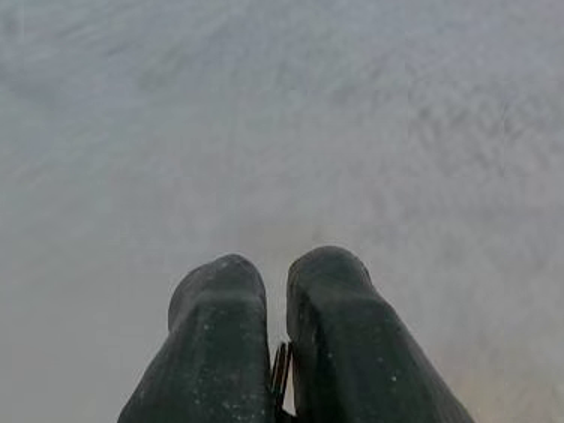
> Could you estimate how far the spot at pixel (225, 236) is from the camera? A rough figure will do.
roughly 19 centimeters
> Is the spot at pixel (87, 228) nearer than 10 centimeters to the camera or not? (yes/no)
no
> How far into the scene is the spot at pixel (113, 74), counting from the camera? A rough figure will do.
roughly 18 centimeters
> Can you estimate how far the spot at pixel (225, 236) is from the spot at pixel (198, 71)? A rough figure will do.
roughly 5 centimeters
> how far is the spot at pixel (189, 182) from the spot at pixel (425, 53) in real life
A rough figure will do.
roughly 8 centimeters
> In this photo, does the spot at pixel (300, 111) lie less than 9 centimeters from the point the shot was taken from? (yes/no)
no
